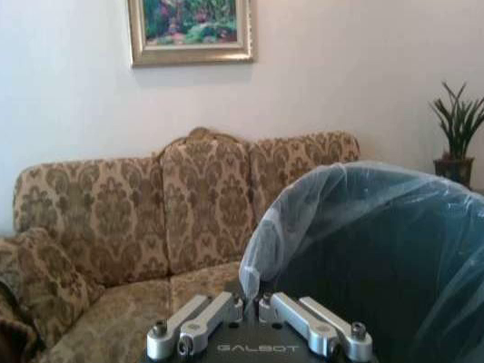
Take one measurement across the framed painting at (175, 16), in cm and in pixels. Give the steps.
Physical span ≈ 77.7 cm
Edges: (130, 18), (250, 13)
Apparent span = sqrt((250 - 130)^2 + (18 - 13)^2) = 120 px
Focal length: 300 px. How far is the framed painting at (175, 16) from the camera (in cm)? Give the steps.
Distance = focal length * physical span / apparent span = 300 * 77.7 / 120 = 194.2 cm
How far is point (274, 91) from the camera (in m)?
2.094
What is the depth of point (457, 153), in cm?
222.7
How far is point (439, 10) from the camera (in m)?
2.380
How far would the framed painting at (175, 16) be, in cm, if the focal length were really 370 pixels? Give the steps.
Distance = focal length * physical span / apparent span = 370 * 77.7 / 120 = 239.6 cm
